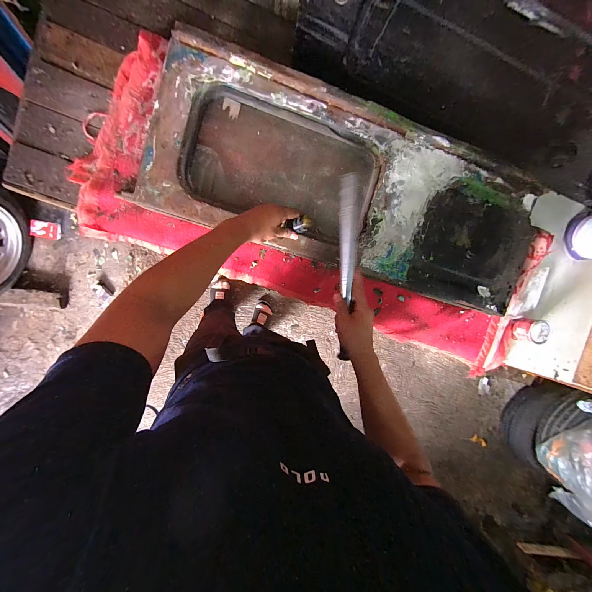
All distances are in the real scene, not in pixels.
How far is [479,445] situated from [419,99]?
6.305 feet

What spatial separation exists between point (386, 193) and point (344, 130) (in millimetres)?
180

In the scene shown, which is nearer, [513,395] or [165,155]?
[165,155]

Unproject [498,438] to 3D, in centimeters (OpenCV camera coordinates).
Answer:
(124.2, 87.3, 155.8)

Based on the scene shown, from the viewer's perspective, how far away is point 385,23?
47.6cm

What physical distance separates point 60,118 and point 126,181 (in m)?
0.205

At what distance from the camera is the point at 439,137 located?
0.615 meters

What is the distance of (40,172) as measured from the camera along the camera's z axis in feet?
1.949

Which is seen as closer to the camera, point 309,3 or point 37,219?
point 309,3

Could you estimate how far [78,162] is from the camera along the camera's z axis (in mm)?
602

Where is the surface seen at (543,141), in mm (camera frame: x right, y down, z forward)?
(598, -373, 612)

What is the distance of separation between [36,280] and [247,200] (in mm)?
1397

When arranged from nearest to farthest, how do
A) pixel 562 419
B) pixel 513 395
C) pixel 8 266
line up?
pixel 8 266 < pixel 562 419 < pixel 513 395

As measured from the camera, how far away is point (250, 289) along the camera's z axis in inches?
52.58

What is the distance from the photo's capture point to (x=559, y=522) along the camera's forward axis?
1.504 metres

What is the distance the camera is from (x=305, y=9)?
48.9 cm

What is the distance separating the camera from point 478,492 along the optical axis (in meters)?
1.586

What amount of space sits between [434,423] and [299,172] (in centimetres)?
163.9

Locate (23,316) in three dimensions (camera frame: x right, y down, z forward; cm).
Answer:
(-137.7, 10.5, 128.3)

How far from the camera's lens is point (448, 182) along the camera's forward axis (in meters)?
0.653

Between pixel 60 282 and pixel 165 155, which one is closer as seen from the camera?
pixel 165 155

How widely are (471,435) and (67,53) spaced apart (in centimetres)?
240.0

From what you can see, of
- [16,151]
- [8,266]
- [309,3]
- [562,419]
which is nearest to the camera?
[309,3]
